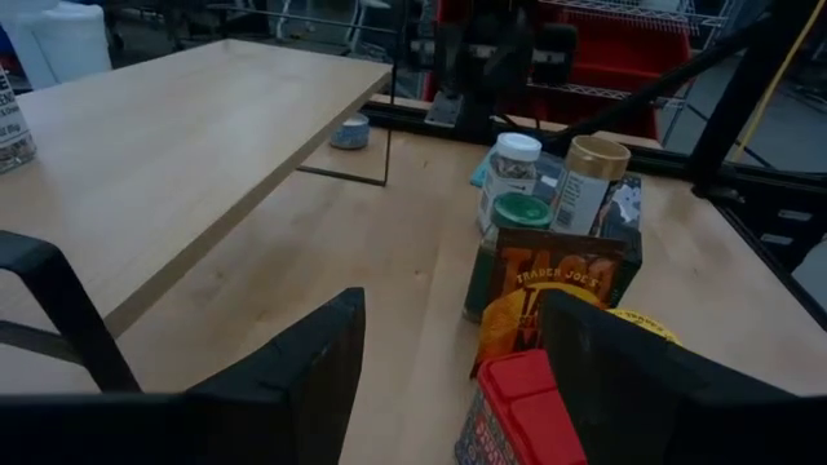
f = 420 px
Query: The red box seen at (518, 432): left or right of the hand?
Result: From what I can see, right.
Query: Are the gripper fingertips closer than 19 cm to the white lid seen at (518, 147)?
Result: no
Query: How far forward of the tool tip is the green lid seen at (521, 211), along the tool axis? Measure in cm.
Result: About 19.3 cm along the axis.
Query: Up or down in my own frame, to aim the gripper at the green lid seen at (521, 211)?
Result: It's down.
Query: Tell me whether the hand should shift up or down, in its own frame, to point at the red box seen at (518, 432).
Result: It's down in the gripper's frame.
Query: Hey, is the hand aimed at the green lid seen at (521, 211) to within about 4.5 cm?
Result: no
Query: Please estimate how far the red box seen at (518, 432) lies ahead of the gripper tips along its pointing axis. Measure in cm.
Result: 5.2 cm forward.
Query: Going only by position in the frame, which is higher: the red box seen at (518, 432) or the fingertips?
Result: The fingertips are higher in the frame.
